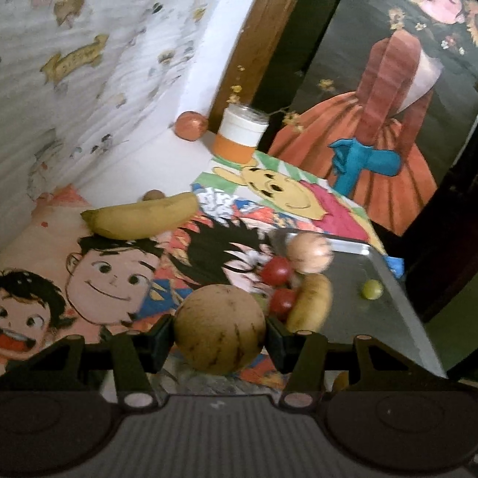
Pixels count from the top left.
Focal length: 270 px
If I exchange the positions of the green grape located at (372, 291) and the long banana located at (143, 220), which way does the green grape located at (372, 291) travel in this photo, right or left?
left
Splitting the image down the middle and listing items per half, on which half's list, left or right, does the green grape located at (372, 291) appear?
right
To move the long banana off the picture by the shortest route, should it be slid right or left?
left
